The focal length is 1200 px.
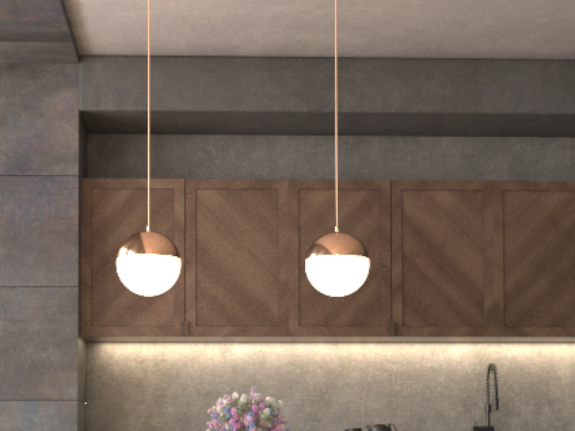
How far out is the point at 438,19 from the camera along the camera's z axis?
615 cm

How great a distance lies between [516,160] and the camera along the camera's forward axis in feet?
23.5

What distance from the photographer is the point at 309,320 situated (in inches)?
257

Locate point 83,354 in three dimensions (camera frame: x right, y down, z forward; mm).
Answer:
(-1131, 764, 6567)

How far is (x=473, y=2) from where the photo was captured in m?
5.92

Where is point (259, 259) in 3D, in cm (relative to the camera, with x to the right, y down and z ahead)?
(-15, 24, 658)

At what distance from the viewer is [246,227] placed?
661cm

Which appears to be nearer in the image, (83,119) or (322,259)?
(322,259)

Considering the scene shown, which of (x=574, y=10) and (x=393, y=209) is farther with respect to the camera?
(x=393, y=209)

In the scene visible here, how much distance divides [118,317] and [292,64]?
5.44 ft

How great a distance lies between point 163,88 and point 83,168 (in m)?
0.64

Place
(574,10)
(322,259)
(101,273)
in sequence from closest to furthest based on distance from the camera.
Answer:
1. (322,259)
2. (574,10)
3. (101,273)

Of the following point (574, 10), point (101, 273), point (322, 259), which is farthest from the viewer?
point (101, 273)

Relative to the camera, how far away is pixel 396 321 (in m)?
6.57

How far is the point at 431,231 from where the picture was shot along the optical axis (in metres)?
6.69

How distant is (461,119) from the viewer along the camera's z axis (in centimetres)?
681

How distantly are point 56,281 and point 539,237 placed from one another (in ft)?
8.70

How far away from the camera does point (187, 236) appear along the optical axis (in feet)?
21.6

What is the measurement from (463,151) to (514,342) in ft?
3.78

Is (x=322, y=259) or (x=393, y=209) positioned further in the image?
(x=393, y=209)

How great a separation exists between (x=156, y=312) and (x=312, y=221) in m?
0.99

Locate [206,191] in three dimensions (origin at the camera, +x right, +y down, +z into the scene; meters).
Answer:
(-0.44, -0.13, 6.63)

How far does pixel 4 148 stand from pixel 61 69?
0.52 metres
